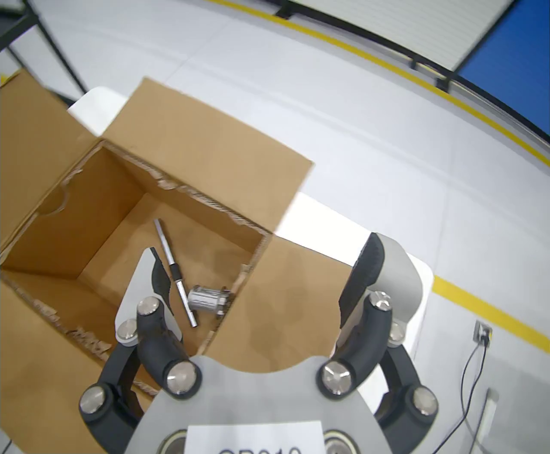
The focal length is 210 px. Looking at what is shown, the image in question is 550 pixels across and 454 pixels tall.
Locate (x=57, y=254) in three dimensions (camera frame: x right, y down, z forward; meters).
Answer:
(-0.341, 0.043, 0.324)

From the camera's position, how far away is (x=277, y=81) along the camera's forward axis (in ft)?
4.77

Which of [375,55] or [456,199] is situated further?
[375,55]

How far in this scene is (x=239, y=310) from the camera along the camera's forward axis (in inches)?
9.13

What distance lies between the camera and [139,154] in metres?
0.30

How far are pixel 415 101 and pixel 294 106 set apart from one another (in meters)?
1.01

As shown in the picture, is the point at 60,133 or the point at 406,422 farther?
the point at 60,133

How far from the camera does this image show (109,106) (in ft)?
1.69

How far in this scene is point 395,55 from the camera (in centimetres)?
161.6

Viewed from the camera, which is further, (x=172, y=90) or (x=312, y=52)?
(x=312, y=52)

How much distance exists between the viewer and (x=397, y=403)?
0.219 ft

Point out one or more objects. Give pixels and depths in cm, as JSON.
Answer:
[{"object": "rod", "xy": [172, 266], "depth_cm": 39.4}, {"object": "cylinder", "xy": [208, 297], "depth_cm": 34.6}]

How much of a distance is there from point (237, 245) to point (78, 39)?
7.533ft

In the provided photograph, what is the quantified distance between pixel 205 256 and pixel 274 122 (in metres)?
1.18

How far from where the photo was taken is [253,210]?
0.936ft

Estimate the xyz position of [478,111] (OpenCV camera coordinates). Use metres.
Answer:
(1.802, -0.994, 1.581)

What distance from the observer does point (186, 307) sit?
14.71 inches

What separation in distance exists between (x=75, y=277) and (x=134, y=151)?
0.913 ft
